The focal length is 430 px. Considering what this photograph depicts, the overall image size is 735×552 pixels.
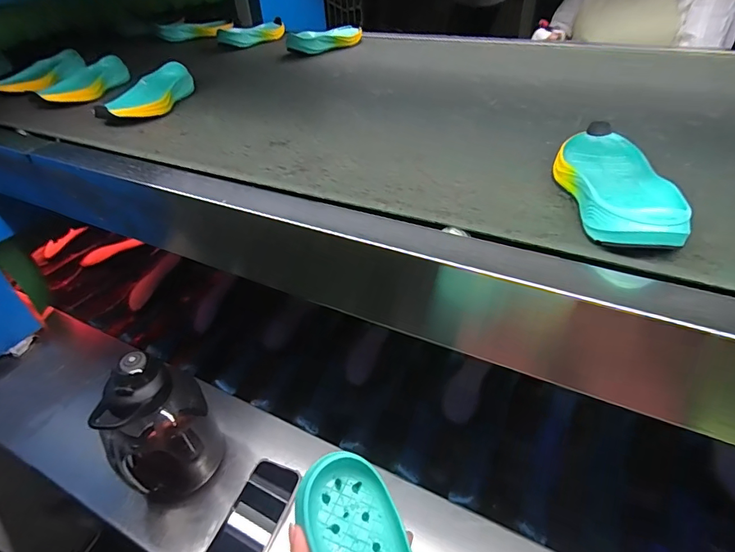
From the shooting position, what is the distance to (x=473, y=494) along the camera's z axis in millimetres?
644

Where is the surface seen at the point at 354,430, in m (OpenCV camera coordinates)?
(-0.023, 0.267, 0.745)

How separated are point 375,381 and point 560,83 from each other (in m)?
0.594

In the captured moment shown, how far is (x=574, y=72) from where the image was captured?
0.715 metres

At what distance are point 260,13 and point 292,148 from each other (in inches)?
36.38

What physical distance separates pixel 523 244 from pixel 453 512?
0.418m

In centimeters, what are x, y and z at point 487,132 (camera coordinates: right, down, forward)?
(15.3, -18.3, 54.7)

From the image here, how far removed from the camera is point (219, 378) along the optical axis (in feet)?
2.785

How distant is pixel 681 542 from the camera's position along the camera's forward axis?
2.021 feet

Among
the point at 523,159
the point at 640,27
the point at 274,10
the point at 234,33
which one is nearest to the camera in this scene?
the point at 523,159

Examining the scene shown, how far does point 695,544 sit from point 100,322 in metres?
1.230

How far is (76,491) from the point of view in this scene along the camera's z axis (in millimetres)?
630

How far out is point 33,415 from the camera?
2.475 ft

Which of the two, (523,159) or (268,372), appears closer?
(523,159)

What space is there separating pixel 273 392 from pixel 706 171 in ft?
2.394

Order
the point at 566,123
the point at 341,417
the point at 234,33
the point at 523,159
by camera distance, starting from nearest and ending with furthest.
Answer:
1. the point at 523,159
2. the point at 566,123
3. the point at 341,417
4. the point at 234,33

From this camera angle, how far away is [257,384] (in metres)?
0.836

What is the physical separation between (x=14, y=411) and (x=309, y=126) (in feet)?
2.387

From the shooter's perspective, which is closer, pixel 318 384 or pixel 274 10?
pixel 318 384

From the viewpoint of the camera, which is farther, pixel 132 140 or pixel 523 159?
pixel 132 140

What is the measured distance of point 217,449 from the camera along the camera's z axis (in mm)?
661

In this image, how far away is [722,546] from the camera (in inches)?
24.11

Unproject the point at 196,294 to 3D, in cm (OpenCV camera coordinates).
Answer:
(-46.6, 5.1, 117.3)
